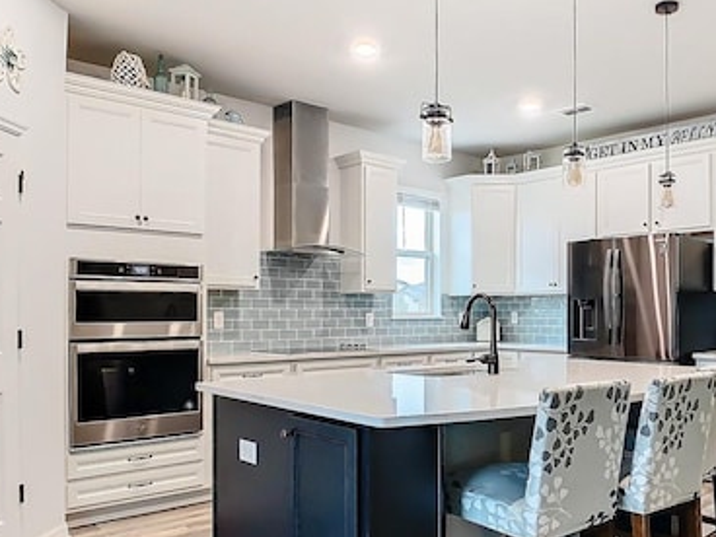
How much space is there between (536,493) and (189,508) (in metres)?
2.76

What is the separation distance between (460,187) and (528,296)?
1.20 meters

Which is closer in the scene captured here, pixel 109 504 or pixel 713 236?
pixel 109 504

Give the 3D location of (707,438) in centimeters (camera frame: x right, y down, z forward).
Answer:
(138, 67, 254)

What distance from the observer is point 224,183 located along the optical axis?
4688mm

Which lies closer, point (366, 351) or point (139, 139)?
point (139, 139)

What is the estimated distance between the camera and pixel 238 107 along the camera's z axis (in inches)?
205

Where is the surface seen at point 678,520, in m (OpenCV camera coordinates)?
(1.51, 1.19, 3.03)

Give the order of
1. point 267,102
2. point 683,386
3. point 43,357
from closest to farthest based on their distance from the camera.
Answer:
point 683,386, point 43,357, point 267,102

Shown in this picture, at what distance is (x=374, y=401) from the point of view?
7.11ft

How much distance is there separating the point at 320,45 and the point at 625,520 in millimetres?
3043

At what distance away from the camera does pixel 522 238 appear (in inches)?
239

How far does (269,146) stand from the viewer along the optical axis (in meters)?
5.31

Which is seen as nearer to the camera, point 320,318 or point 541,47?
point 541,47

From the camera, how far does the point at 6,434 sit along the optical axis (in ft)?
10.6

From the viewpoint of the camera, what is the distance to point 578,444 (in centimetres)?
206

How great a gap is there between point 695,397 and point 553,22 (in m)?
2.18

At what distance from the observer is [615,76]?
446cm

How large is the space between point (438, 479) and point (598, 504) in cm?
55

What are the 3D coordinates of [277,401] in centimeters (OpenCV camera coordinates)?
(-26, 45, 231)

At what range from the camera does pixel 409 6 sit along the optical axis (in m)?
3.57

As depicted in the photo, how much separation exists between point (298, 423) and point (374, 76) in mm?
2921

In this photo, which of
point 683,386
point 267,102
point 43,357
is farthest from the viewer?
point 267,102
